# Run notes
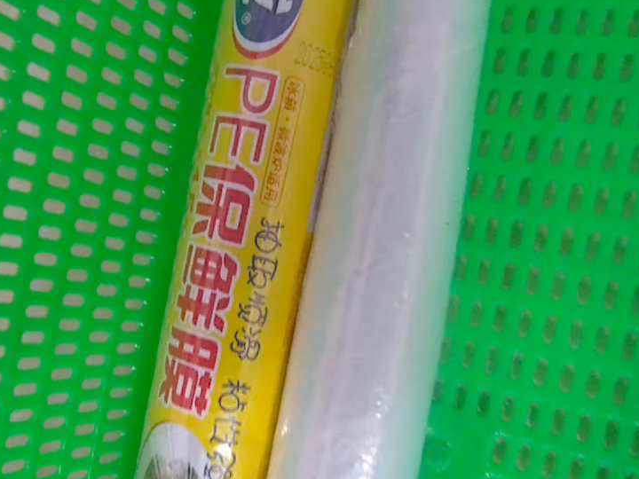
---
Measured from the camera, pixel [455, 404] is 17.8cm away.
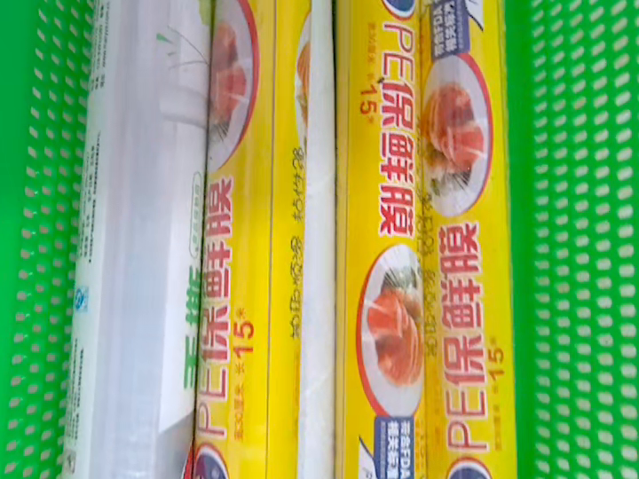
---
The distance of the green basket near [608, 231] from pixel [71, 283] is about 21.6cm.
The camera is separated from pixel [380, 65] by 27.2cm.
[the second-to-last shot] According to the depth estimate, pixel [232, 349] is 15.4cm from the camera.
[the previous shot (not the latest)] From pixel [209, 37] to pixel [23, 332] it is 11.0cm.
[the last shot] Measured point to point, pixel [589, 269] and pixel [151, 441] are 18.7cm apart.
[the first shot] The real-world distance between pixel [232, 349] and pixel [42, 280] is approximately 6.4cm.
